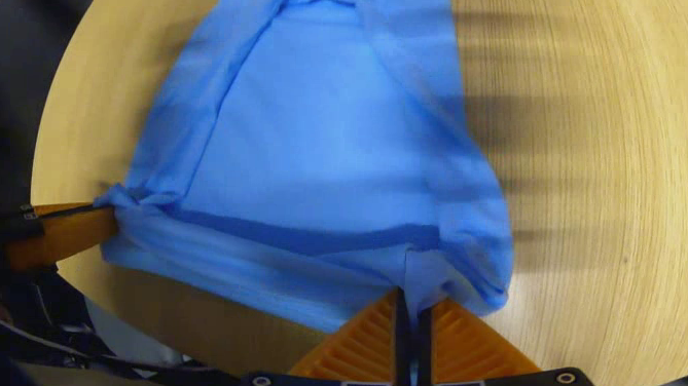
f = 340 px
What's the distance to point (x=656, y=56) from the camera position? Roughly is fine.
5in.
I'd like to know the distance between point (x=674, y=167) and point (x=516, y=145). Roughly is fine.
4in.
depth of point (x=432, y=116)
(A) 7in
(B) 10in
A
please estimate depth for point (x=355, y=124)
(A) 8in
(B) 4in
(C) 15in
A
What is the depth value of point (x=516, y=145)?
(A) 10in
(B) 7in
B
